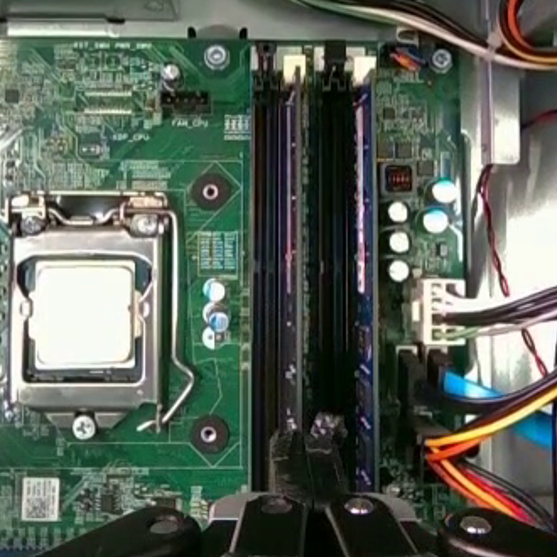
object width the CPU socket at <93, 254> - 0.049 meters
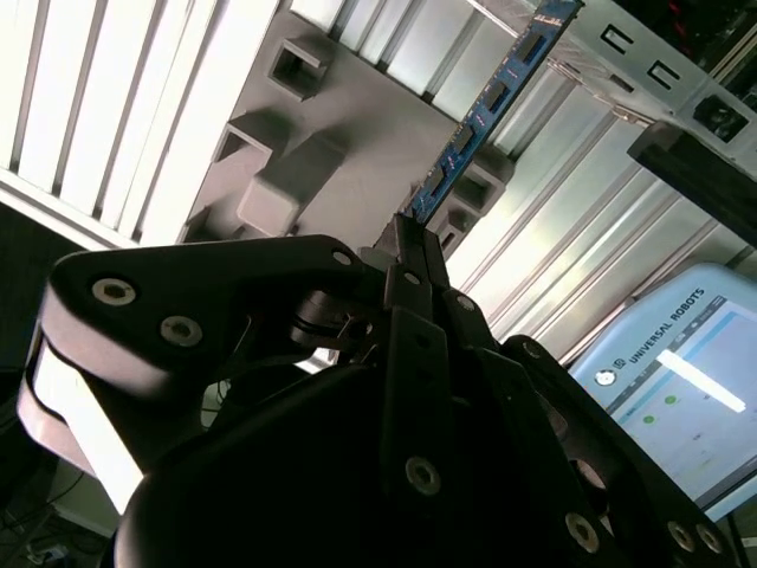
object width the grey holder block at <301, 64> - 0.037 meters
